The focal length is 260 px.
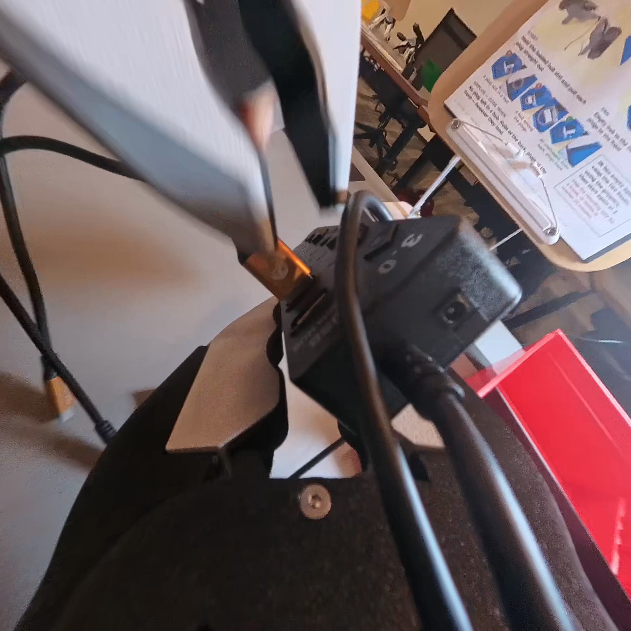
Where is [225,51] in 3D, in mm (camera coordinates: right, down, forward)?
(-25, -74, 74)

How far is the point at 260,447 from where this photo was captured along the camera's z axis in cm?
7.0

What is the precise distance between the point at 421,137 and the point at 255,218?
4.99m

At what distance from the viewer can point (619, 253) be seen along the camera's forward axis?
32.0cm

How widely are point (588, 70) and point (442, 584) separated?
1.705ft

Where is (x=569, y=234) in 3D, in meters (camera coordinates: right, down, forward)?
(0.320, -0.102, 0.334)

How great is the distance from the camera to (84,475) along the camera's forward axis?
0.475 ft

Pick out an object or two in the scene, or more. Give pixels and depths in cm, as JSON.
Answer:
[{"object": "black USB hub", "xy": [409, 300], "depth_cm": 5.3}, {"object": "stand", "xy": [546, 136], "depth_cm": 33.3}, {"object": "orange plug", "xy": [280, 269], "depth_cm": 8.9}]

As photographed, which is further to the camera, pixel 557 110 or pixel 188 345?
pixel 557 110

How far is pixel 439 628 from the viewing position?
3.7cm

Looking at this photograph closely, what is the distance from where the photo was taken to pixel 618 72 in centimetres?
30.0

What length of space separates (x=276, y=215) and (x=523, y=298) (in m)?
2.09

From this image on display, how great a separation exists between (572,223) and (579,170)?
0.06 meters

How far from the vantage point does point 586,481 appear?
0.34 meters

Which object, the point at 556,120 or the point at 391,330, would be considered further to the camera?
the point at 556,120

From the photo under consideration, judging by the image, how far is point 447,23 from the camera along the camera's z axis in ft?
7.01

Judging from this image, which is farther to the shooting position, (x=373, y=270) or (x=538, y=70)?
(x=538, y=70)

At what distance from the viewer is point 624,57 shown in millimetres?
297
